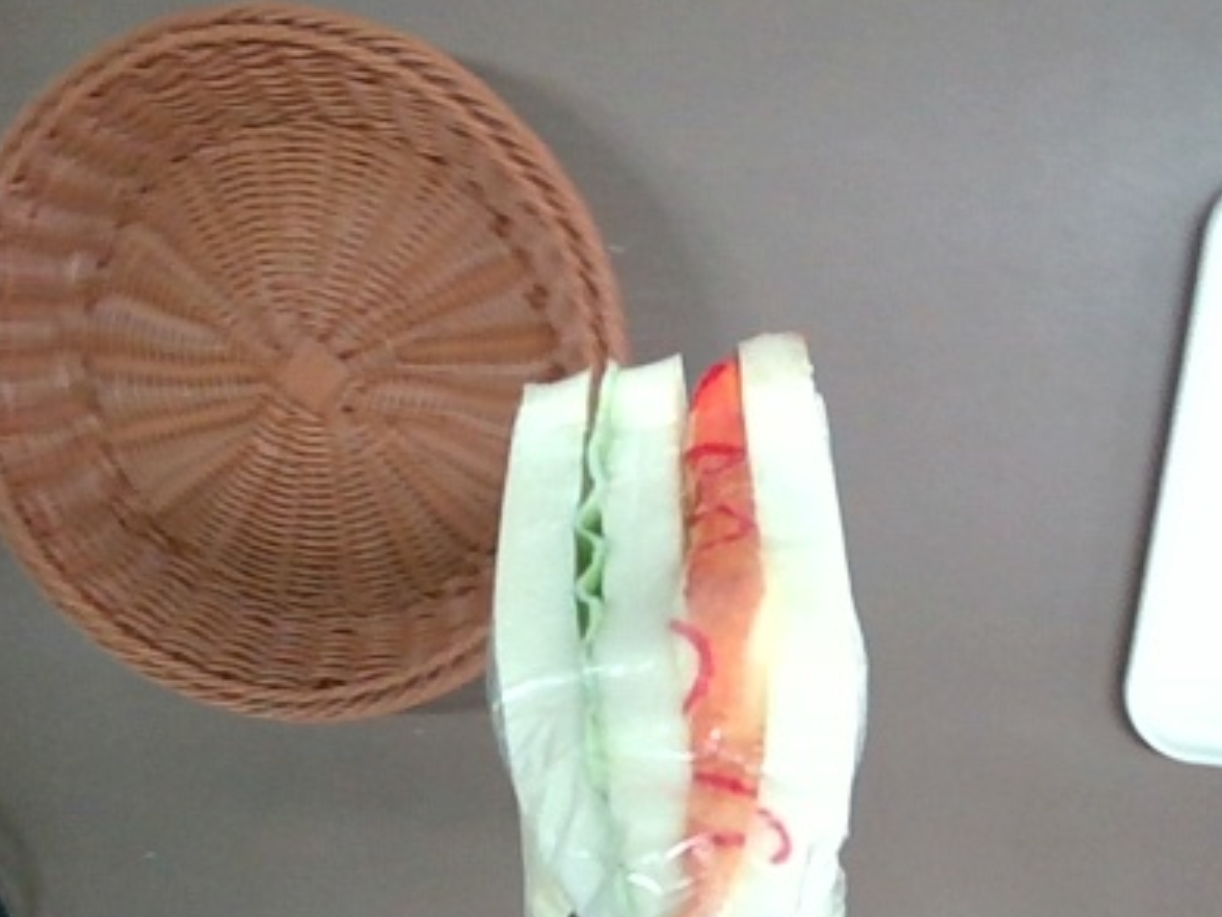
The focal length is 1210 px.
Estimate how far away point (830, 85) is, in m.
0.514
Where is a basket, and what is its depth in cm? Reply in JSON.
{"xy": [272, 266], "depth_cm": 52.8}
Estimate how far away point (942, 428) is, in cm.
54.2
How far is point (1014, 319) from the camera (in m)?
0.530
